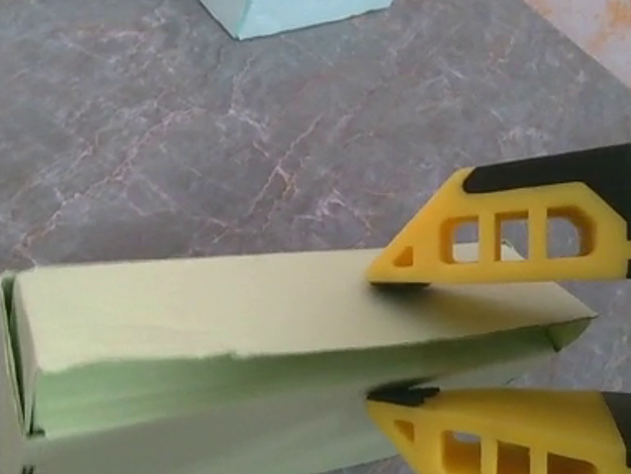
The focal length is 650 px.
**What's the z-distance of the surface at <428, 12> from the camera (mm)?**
518 millimetres

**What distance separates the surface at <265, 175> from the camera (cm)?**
34 centimetres

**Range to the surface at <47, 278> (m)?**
0.14 metres

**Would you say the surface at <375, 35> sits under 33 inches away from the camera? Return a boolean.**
true

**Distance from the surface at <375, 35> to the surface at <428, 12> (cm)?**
8 centimetres

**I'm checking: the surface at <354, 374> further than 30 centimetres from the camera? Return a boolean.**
false

